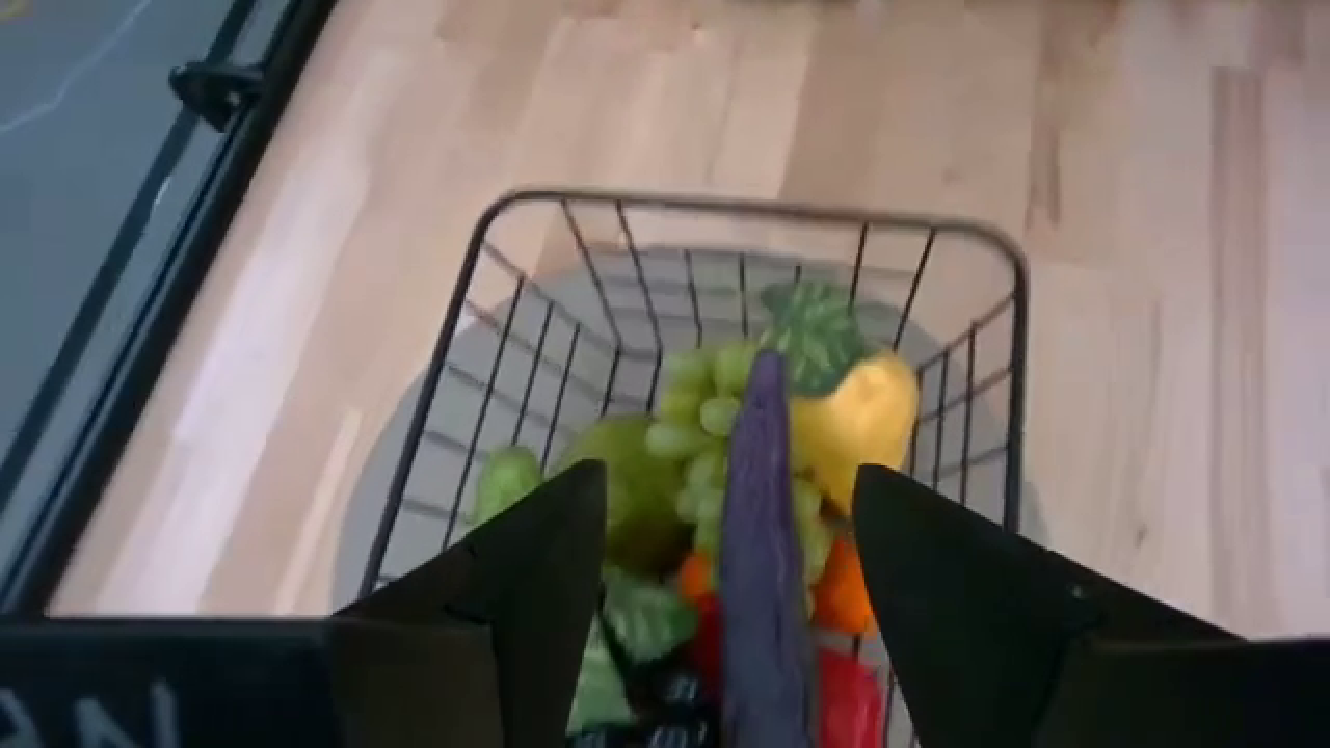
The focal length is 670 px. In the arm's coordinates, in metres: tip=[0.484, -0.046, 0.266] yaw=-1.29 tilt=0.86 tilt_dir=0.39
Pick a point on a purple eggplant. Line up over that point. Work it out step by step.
Purple eggplant: pixel (769, 695)
Where the gripper would land: (755, 639)
Gap right in the image ≈ 0.004 m
Gap up in the image ≈ -0.018 m
Image right, in the arm's axes = (cos(yaw), sin(yaw)) = (cos(-1.29), sin(-1.29)) = (0.277, -0.961)
Image up, in the arm's axes = (-sin(yaw), cos(yaw)) = (0.961, 0.277)
Move = gap right × image right + gap up × image up = 0.004 × (0.277, -0.961) + (-0.018) × (0.961, 0.277) = (-0.016, -0.009) m
Target = tip + move = (0.484, -0.046) + (-0.016, -0.009) = (0.468, -0.055) m
Length of the move = √((-0.016)² + (-0.009)²) = 0.018 m
Lined up before moving (within 0.02 m)? 0.018 < 0.02, so yes
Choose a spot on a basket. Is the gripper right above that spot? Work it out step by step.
Basket: pixel (555, 335)
Where the gripper would land: (755, 639)
Gap right in the image ≈ -0.118 m
Gap up in the image ≈ 0.200 m
Image right, in the arm's axes = (cos(yaw), sin(yaw)) = (cos(-1.29), sin(-1.29)) = (0.277, -0.961)
Image up, in the arm's axes = (-sin(yaw), cos(yaw)) = (0.961, 0.277)
Move = gap right × image right + gap up × image up = -0.118 × (0.277, -0.961) + 0.200 × (0.961, 0.277) = (0.160, 0.169) m
Target = tip + move = (0.484, -0.046) + (0.160, 0.169) = (0.644, 0.123) m
Length of the move = √(0.160² + 0.169²) = 0.233 m
Lined up (within 0.02 m)? 0.233 ≥ 0.02, so no
